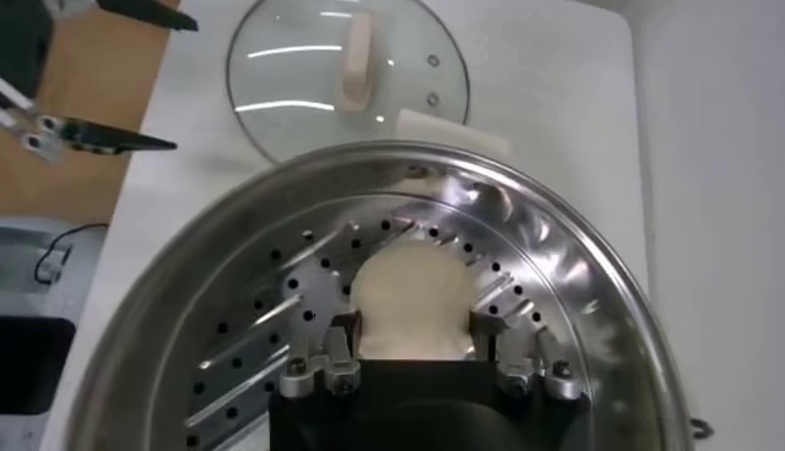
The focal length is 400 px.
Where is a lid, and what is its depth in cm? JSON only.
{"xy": [328, 94], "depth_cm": 46.2}
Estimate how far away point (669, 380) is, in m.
0.212
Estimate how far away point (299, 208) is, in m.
0.259
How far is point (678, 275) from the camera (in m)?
0.457
